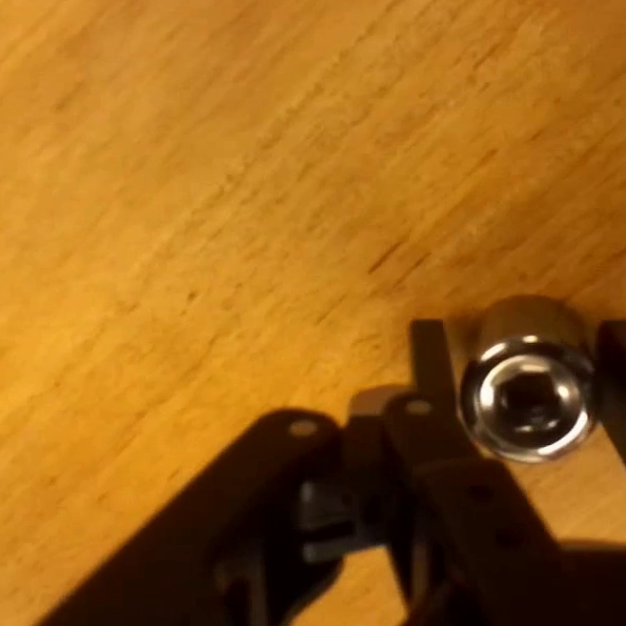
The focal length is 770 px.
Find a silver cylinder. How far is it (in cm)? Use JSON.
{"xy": [525, 403], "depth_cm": 16.0}
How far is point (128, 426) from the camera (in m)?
0.20
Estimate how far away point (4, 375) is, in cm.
19.8
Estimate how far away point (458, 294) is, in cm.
17.5
